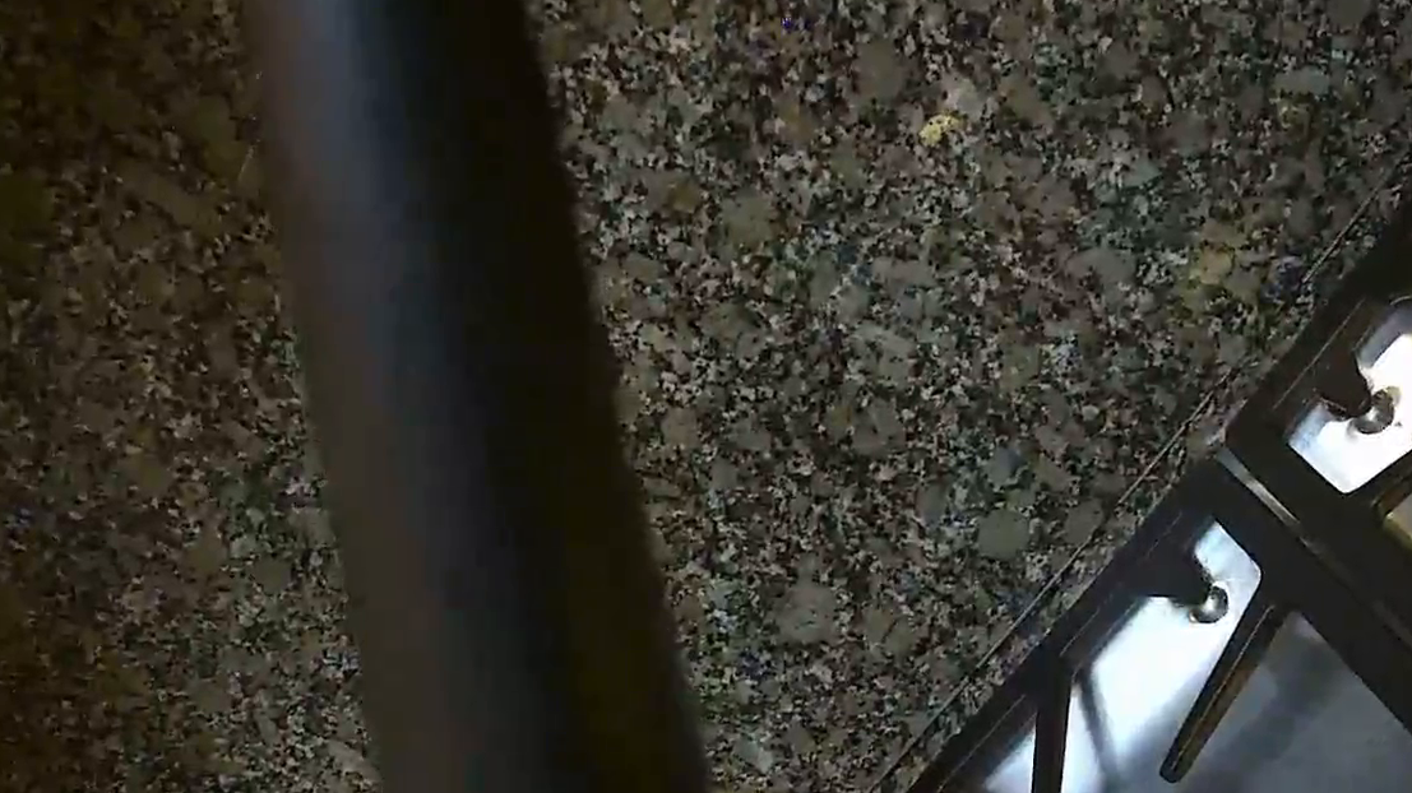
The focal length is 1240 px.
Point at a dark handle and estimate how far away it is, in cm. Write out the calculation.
Location: (542, 778)
Opposite edges: (343, 564), (638, 492)
Apparent size = sqrt((638 - 343)^2 + (564 - 492)^2) = 304 px
Actual size: about 2.1 cm
Distance = focal length * actual size / apparent size = 1240 * 2.1 / 304 = 8.6 cm
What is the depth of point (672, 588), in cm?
50.3
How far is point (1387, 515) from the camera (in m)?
0.341
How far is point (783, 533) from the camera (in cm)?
49.5
